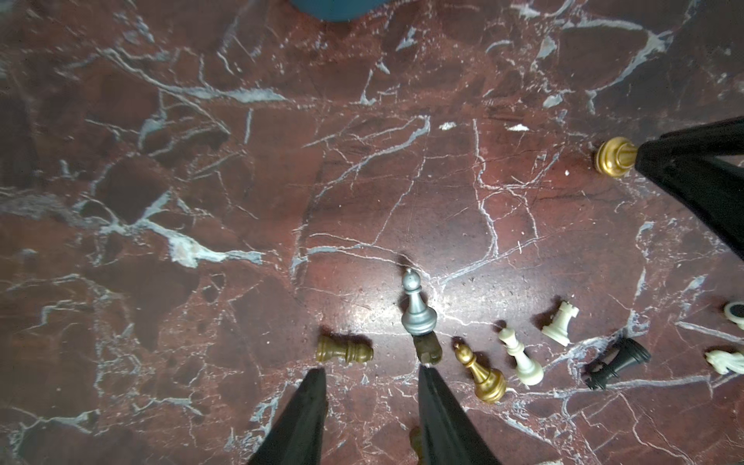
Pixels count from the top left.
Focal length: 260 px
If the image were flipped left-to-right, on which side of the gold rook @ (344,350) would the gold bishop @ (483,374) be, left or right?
left

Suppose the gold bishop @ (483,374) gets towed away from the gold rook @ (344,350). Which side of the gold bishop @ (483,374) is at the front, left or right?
right

